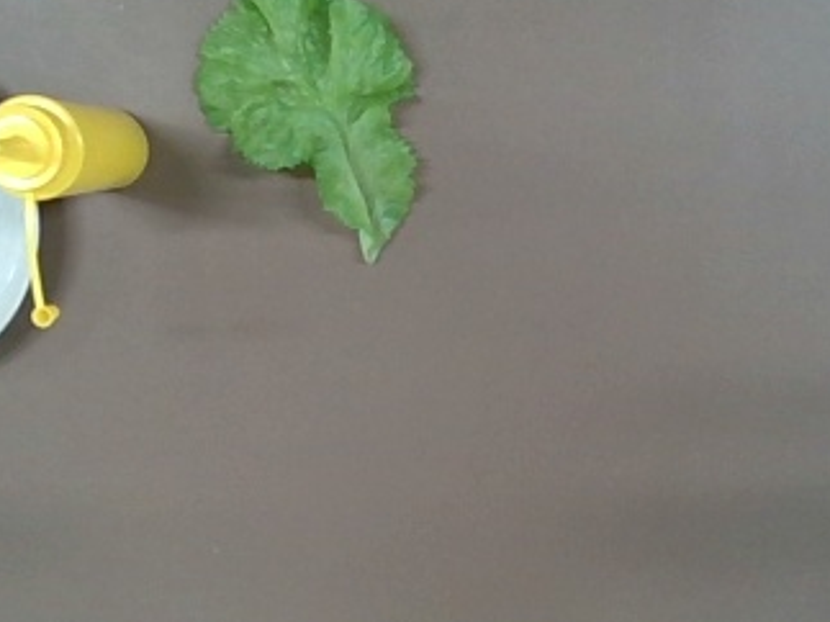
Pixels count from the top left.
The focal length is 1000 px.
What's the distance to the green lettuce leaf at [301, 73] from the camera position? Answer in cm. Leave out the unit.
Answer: 57.6
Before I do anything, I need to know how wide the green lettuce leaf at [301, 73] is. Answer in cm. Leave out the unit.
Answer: 14.3
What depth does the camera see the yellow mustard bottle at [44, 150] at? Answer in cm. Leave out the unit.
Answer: 45.1
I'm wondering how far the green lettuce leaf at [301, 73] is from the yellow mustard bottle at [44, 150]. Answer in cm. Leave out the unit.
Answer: 17.7
